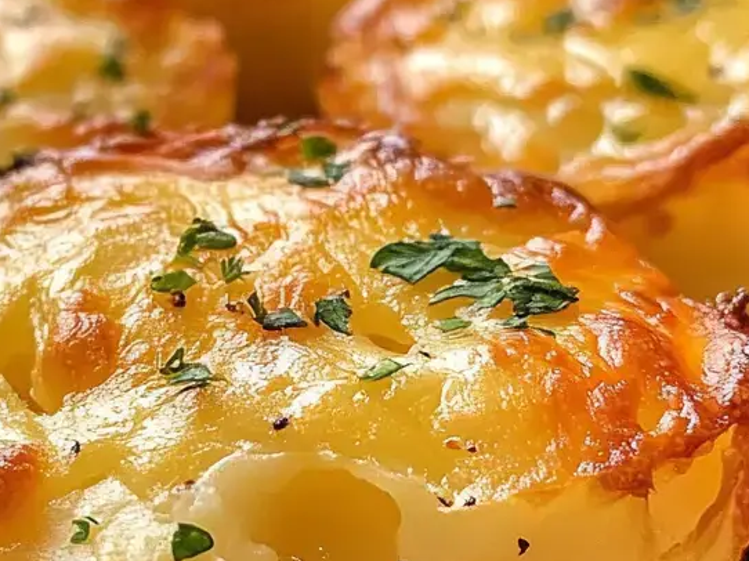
how long is the thing, the chopped parsley garnish near [477, 275]
(in centimetres) Answer in JSON.
Answer:
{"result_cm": 1.4}
please estimate depth for the cheesy potato cup near [263, 531]
(in centimetres) Answer in JSON.
Answer:
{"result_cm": 17.4}
